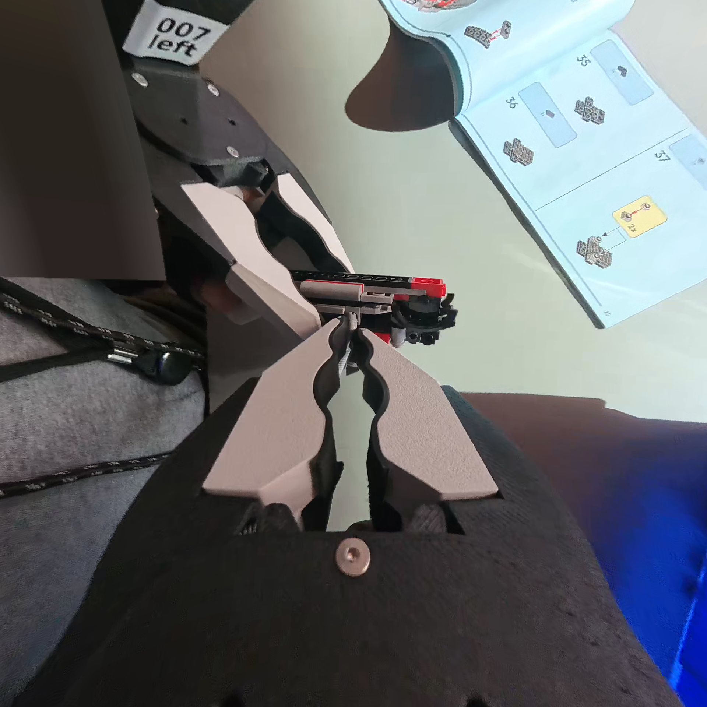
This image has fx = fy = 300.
**Next, the distance between the model at (x=375, y=296) and the surface at (x=88, y=496).
(A) 0.284 meters
(B) 0.470 meters
(C) 0.171 meters**
(C)

**depth check: the table at (x=421, y=229) beyond the model at (x=375, y=296)?
(A) No
(B) Yes**
(B)

**Do you think the surface at (x=88, y=496) or the surface at (x=512, y=292) is closer to the camera?
(A) the surface at (x=88, y=496)
(B) the surface at (x=512, y=292)**
(A)

